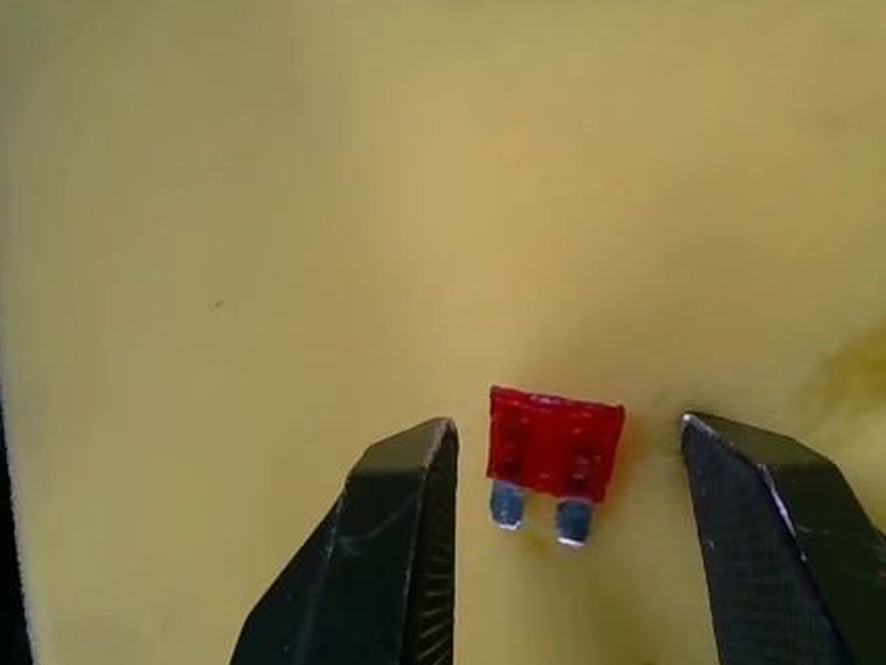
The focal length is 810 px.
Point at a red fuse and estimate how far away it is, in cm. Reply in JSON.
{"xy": [554, 446], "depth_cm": 9.9}
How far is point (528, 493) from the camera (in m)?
0.104
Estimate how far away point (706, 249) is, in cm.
9.6
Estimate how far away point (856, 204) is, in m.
0.088
